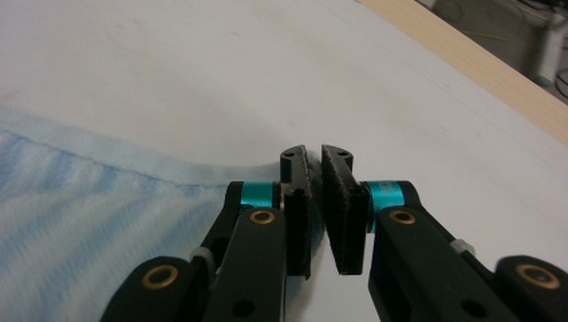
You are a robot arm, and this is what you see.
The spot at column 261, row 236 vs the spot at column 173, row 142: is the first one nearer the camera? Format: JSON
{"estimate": true}
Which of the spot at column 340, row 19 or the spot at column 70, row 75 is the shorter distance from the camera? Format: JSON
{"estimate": "spot at column 70, row 75"}
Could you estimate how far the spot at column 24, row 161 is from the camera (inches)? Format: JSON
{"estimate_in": 4.8}
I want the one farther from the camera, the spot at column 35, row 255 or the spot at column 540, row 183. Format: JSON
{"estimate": "spot at column 540, row 183"}
